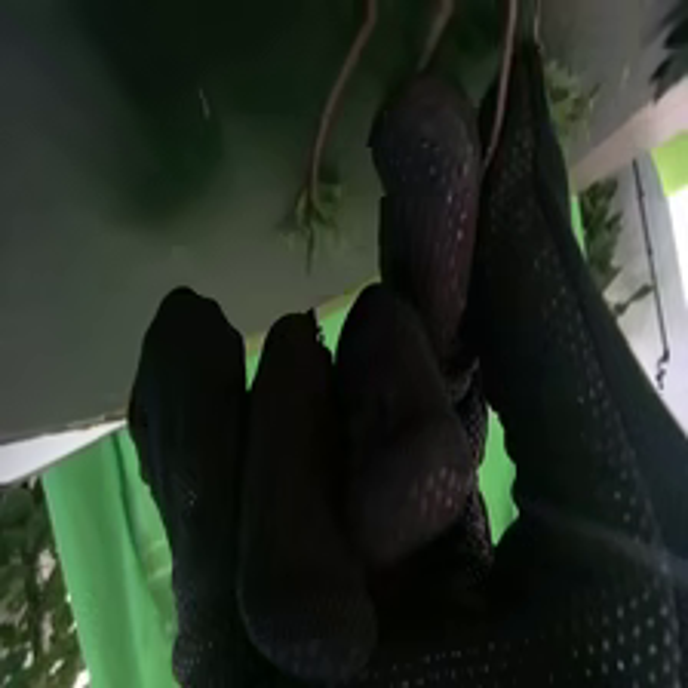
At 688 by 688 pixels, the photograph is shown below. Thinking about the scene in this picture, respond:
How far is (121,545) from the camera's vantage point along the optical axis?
46.69 inches

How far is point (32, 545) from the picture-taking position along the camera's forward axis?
7.649 ft

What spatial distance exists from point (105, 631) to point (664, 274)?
3.06 meters

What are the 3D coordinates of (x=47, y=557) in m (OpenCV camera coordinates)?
(-2.066, 0.836, 2.372)

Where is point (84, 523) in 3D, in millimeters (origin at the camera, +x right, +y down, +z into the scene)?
(-888, 346, 1162)

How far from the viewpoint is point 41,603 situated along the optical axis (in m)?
2.35

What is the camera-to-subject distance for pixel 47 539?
2.37 meters

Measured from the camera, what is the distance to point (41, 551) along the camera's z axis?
7.726ft

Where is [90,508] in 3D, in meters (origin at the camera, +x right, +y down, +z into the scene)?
(-0.872, 0.318, 1.168)

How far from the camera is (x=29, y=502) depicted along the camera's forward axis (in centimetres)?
232.8

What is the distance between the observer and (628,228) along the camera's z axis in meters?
2.27

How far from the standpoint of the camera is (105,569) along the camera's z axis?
117.3 centimetres

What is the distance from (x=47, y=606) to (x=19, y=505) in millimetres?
436

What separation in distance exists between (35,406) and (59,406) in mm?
19

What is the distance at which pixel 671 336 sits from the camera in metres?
2.13
